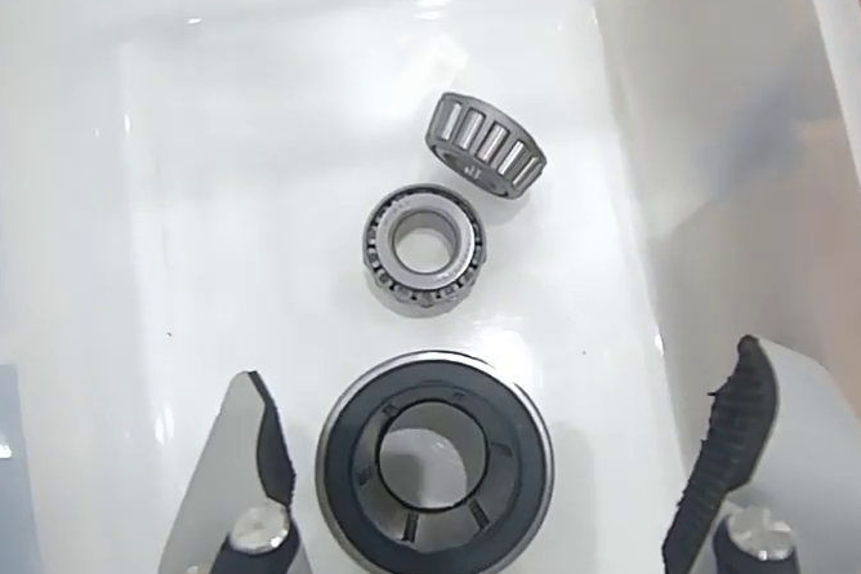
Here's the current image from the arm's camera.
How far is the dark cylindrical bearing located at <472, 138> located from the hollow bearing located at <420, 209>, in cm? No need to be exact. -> About 3 cm apart.
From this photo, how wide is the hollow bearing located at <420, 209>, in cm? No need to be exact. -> Around 4 cm, I'd say.
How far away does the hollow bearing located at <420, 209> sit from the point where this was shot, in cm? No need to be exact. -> Depth: 19 cm.
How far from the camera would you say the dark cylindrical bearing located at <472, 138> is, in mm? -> 173 mm, roughly.
